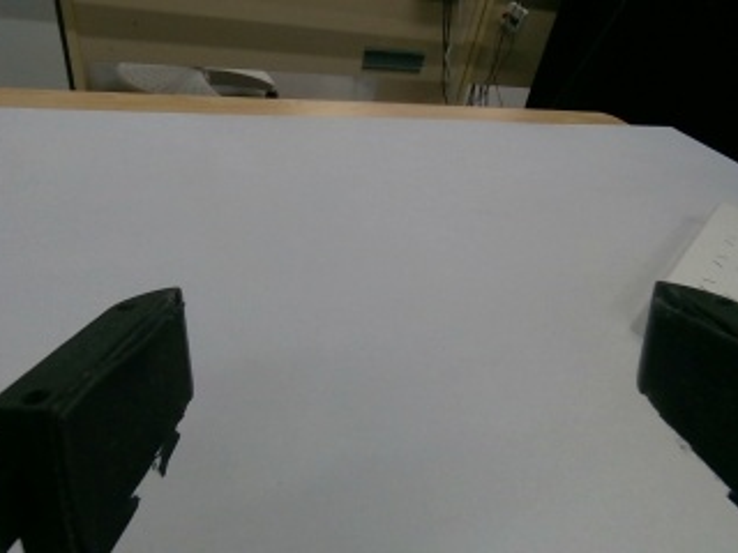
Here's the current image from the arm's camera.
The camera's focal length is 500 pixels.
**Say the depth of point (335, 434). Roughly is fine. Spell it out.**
twenty centimetres

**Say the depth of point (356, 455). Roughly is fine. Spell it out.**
twenty centimetres

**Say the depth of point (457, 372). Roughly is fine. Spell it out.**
twenty-four centimetres

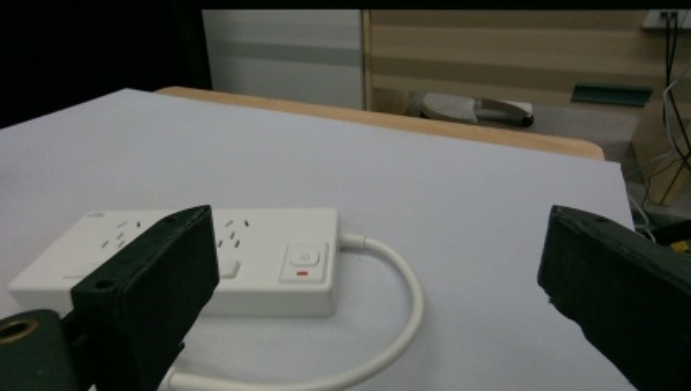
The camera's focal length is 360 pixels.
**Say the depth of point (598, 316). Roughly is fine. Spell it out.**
eight centimetres

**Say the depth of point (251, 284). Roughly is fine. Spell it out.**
twenty-two centimetres

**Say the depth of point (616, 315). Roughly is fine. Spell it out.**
seven centimetres

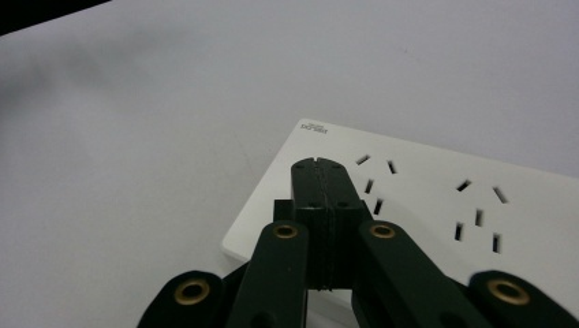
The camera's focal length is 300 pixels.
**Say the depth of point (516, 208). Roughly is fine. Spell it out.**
twelve centimetres

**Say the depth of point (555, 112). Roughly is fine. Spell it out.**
eighteen centimetres

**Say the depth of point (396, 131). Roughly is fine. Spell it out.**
eighteen centimetres

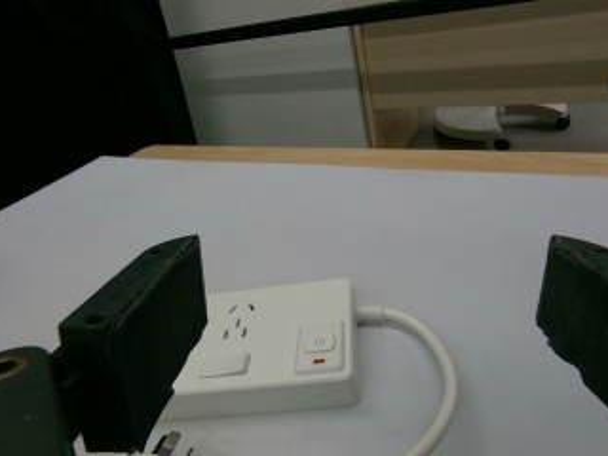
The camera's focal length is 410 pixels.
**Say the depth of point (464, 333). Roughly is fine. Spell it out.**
twenty-six centimetres

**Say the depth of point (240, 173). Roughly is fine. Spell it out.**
fifty-six centimetres

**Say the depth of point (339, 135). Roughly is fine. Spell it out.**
one hundred sixty-nine centimetres

